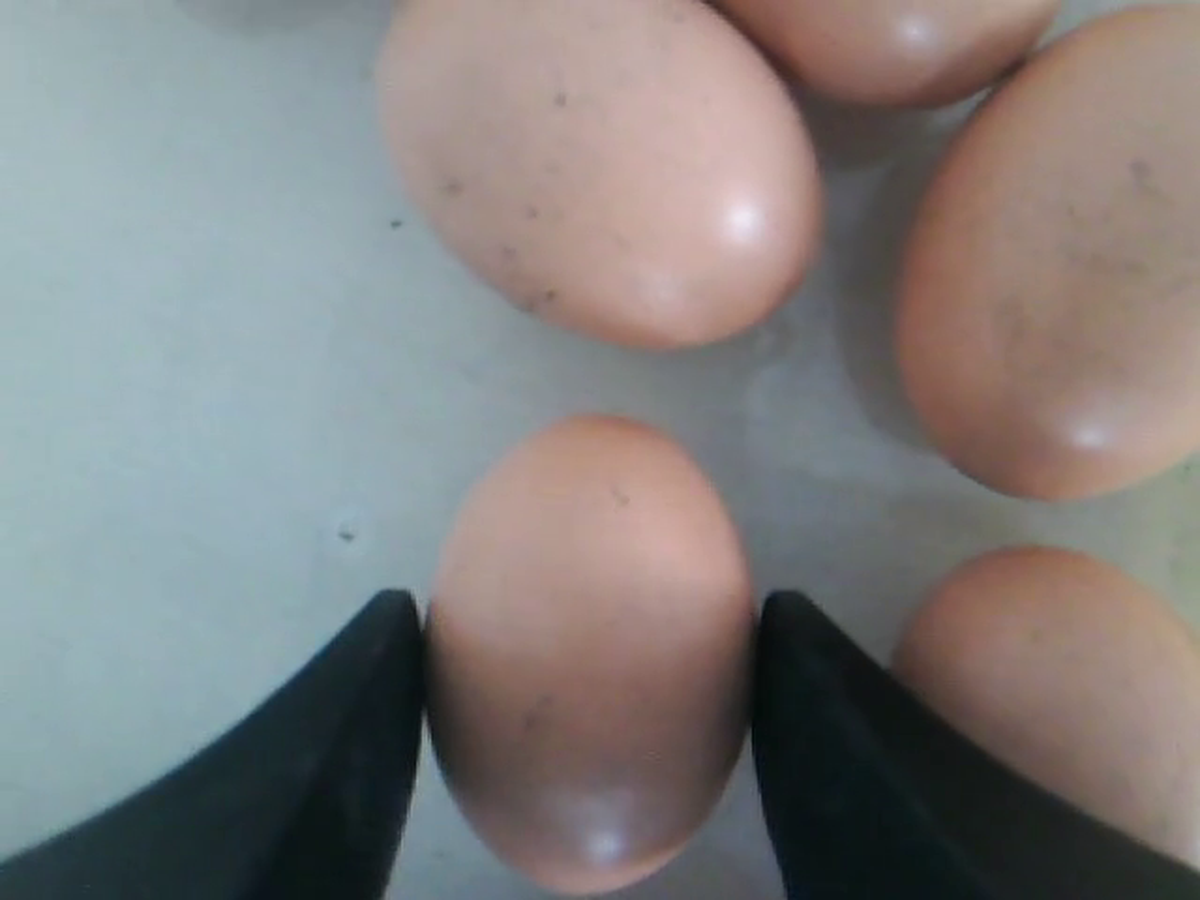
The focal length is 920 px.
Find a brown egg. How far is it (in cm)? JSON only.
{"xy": [593, 608], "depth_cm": 9.9}
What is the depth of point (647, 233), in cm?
9.9
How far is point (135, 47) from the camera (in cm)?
14.8
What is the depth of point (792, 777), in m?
0.10
